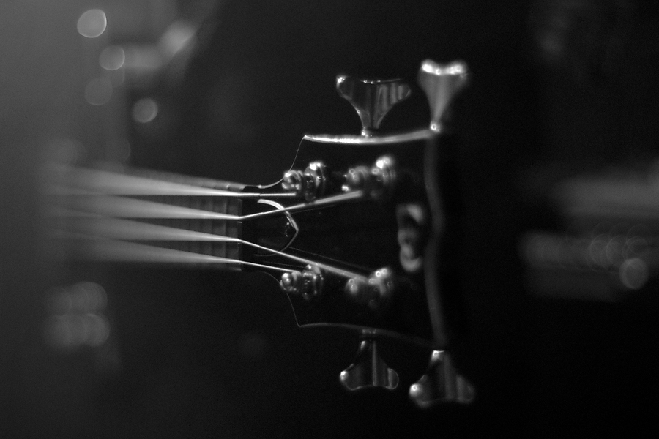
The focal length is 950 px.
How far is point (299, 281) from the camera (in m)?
0.49
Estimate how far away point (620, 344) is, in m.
0.61
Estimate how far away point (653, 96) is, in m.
0.58
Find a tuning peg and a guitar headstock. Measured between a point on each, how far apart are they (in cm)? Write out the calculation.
Tuning peg: at (372, 99), depth ≈ 46.3 cm
Guitar headstock: at (374, 231), depth ≈ 45.2 cm
Difference across the image ≈ 6.4 cm
Depth difference = 46.3 - 45.2 = 1.1 cm
Distance = √(difference across the image² + depth difference²) = √(6.4² + 1.1²) = 6.5 cm
